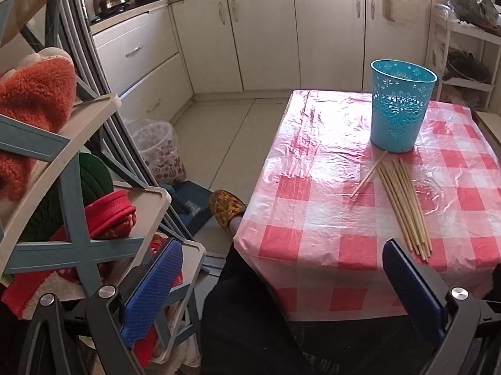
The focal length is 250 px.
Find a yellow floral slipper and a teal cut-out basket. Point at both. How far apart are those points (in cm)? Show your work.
Yellow floral slipper: at (225, 206), depth ≈ 84.1 cm
Teal cut-out basket: at (403, 87), depth ≈ 35.7 cm
Difference across the image ≈ 47.4 cm
Depth difference = 84.1 − 35.7 = 48.4 cm
Distance = √(difference across the image² + depth difference²) = √(47.4² + 48.4²) = 67.7 cm
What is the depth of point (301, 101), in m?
0.621
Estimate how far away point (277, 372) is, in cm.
23.4
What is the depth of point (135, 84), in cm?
103.2
